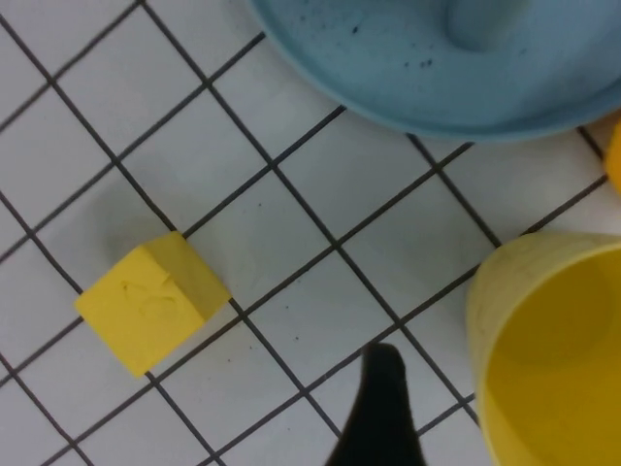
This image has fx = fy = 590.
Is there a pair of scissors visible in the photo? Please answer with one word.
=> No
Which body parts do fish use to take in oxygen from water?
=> Fish use their gills to take in oxygen from water.
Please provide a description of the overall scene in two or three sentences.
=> Several objects rest on a white surface marked with a grid of dark lines. A yellow block lies on the left, a yellow round, open container is partly visible on the right, and a blue, rounded object extends beyond the top edge. A dark, blurred shape, possibly part of the gripper, appears at the bottom.
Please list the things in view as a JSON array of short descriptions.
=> ["yellow block", "yellow round open container", "blue rounded object", "orange object at the right edge", "dark blurred shape at the bottom", "white surface with dark grid lines"]
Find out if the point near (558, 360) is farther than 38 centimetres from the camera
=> No.
